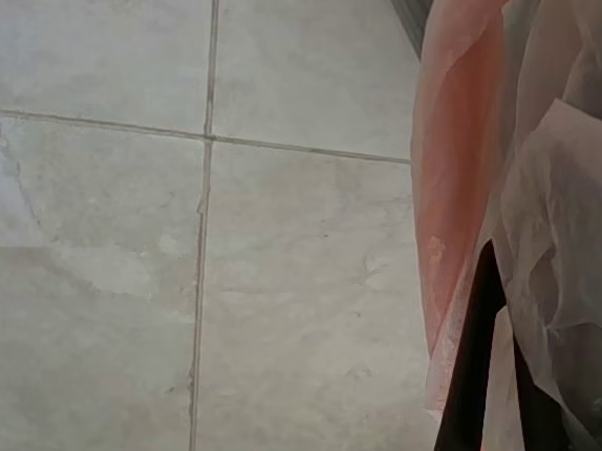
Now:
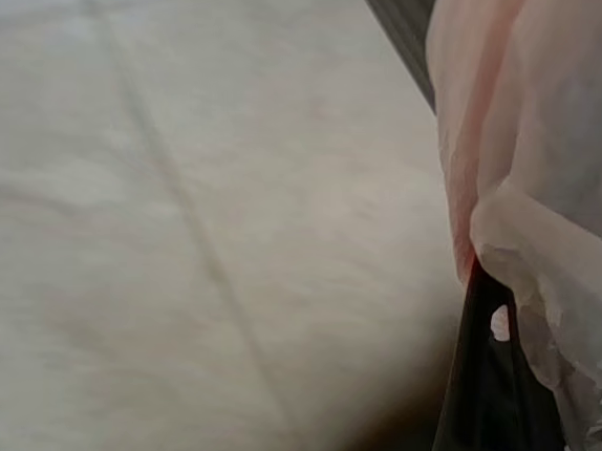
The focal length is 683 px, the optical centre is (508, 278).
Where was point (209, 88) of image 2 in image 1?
[275, 231]
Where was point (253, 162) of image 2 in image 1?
[280, 302]
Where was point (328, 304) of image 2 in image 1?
[282, 444]
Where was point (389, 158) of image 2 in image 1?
[401, 336]
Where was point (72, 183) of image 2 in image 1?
[106, 269]
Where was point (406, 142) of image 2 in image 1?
[423, 327]
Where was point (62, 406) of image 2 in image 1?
out of view
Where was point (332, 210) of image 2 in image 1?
[329, 363]
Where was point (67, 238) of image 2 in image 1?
[71, 314]
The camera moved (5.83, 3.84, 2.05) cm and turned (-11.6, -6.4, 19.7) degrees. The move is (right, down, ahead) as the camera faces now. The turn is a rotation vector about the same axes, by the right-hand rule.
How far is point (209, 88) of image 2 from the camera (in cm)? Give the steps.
Match in image 1: (275, 231)
Lens distortion: small
With the camera's turn undone = (275, 231) rotated by (11.6, 6.4, -19.7) degrees = (326, 164)
Disparity in x = 326 - 209 = 117 px
Pixels from centre = 326 - 508 = -182 px
Depth = (focal length * move right - pixels from centre * move ahead) / disparity = (683 * 5.83 - (-182) * 2.05) / 117 = (3981.89 - (-373.1)) / 117 = 4354.99 / 117 = 37.2 cm
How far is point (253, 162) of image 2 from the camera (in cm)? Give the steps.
Match in image 1: (280, 302)
Lens distortion: small
With the camera's turn undone = (280, 302) rotated by (11.6, 6.4, -19.7) degrees = (358, 228)
Disparity in x = 358 - 253 = 105 px
Pixels from centre = 358 - 508 = -150 px
Depth = (focal length * move right - pixels from centre * move ahead) / disparity = (683 * 5.83 - (-150) * 2.05) / 105 = (3981.89 - (-307.5)) / 105 = 4289.39 / 105 = 40.9 cm
